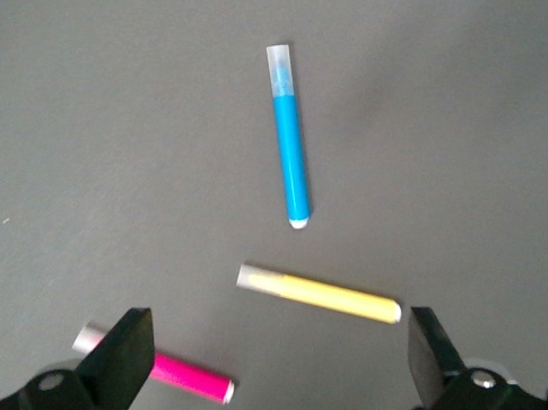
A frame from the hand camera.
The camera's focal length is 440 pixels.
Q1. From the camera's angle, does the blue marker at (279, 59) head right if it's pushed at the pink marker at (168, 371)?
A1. No

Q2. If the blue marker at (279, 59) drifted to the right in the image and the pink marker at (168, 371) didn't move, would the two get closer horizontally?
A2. No

